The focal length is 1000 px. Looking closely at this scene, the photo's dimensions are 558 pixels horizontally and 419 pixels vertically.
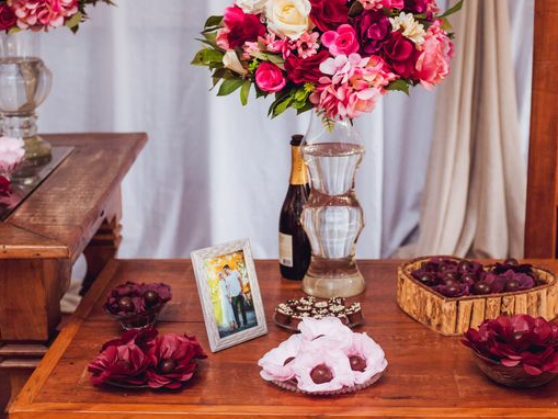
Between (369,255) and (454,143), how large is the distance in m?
0.48

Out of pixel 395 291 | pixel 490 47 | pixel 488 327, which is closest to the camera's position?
pixel 488 327

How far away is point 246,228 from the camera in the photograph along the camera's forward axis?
3.26 m

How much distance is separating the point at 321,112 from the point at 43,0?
0.69 meters

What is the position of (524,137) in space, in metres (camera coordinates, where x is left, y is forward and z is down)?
(-0.80, 3.23, -0.23)

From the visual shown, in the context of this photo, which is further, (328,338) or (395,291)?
(395,291)

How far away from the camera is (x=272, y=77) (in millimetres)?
1521

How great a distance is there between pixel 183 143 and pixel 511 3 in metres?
1.13

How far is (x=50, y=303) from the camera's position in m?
1.72

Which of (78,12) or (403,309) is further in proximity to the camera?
(78,12)

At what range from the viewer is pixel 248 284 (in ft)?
5.25

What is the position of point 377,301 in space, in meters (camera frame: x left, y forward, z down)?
(-0.17, 1.74, 0.16)

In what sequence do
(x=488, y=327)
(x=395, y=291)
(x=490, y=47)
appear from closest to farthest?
1. (x=488, y=327)
2. (x=395, y=291)
3. (x=490, y=47)

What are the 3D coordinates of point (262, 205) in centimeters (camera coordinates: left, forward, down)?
(5, 324, -1)

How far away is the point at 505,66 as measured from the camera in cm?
299

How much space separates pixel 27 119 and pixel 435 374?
1.12 metres

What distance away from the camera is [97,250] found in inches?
94.6

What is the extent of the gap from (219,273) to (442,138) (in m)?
1.64

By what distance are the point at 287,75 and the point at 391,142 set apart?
177 cm

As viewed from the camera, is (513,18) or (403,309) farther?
(513,18)

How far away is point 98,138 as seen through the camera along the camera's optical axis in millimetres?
2387

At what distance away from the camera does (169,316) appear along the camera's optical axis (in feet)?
5.58

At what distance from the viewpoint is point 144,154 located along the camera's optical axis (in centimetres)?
323
